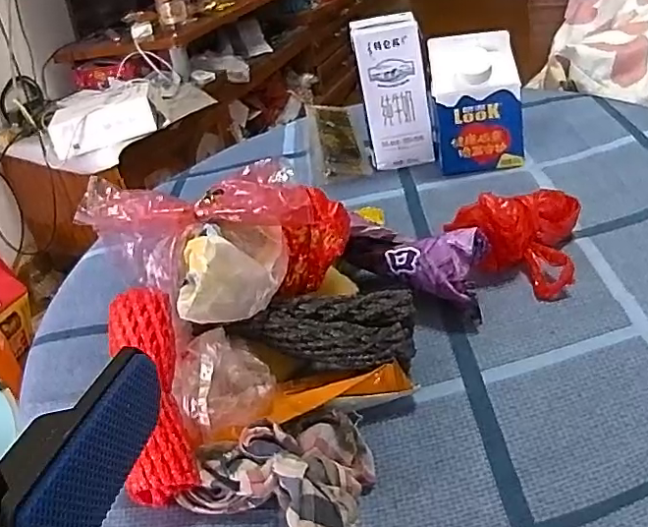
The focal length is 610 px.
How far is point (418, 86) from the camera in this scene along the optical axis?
1.597 feet

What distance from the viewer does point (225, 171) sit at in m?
0.576

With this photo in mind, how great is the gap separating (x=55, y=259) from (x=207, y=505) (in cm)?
149.0

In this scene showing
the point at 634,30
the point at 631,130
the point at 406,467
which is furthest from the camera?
the point at 634,30

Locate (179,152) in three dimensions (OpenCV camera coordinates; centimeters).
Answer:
(-36.0, -26.3, 145.2)

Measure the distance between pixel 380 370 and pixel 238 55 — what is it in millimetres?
1591

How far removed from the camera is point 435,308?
0.375 m

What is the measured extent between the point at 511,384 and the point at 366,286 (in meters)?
0.116

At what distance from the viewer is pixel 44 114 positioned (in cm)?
138.8

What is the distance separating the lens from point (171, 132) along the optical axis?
4.647ft

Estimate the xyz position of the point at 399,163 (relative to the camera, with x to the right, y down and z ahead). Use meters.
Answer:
(0.066, -0.088, 0.530)

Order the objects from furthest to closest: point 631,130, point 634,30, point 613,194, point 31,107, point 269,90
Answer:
point 269,90, point 31,107, point 634,30, point 631,130, point 613,194

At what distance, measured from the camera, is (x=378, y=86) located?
488 millimetres

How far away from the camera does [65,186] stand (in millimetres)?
1366

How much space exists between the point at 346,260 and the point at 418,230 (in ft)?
0.255

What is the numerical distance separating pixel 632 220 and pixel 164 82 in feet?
4.034

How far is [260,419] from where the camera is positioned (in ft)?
0.962

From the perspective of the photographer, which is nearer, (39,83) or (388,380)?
(388,380)

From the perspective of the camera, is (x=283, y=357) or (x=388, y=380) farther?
(x=283, y=357)

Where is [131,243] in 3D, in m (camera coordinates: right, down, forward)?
(-0.110, -0.009, 0.334)

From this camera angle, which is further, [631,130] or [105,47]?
[105,47]

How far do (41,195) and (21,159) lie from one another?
10.5 cm

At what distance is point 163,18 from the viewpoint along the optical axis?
1424mm
